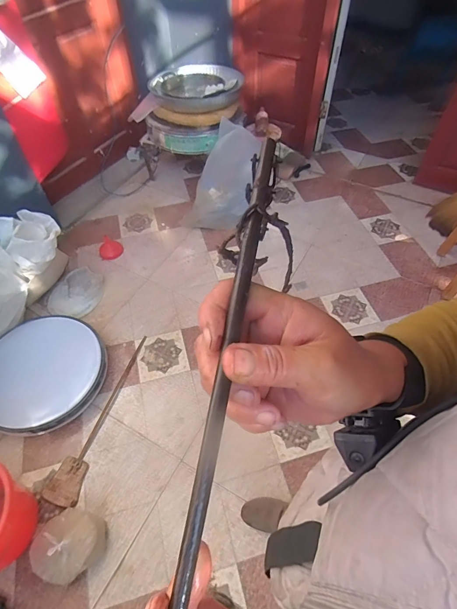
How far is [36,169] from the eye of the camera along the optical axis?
1913 mm

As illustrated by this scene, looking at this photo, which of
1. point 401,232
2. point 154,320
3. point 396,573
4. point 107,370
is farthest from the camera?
point 401,232

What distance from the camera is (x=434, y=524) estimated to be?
180 millimetres

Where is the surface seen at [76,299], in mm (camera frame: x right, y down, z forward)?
(-704, -21, 1618)

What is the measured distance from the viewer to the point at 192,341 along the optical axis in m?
1.515

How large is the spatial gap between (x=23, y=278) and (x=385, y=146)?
2.439 m

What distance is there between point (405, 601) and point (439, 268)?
191.2cm

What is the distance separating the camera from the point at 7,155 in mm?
1545

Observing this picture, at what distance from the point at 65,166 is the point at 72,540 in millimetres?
1919

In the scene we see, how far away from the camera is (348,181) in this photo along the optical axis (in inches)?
87.18

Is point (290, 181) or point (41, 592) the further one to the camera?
point (290, 181)

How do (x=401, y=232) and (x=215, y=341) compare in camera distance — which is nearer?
(x=215, y=341)

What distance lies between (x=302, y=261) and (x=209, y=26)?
1.577 meters

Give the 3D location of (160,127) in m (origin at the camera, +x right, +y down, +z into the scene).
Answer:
(-0.374, -0.973, 1.920)

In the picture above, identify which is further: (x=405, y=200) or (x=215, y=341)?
(x=405, y=200)

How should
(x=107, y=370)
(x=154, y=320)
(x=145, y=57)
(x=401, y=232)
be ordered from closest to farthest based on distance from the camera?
(x=107, y=370)
(x=154, y=320)
(x=401, y=232)
(x=145, y=57)

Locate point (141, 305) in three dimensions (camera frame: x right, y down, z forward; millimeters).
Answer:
(-407, 3, 1639)

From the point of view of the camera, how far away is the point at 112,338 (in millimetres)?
1517

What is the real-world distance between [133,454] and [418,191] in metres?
2.161

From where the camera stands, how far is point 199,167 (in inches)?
91.45

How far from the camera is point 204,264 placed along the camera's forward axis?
1818 mm

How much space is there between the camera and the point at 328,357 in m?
0.184

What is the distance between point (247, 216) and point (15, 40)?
1952mm
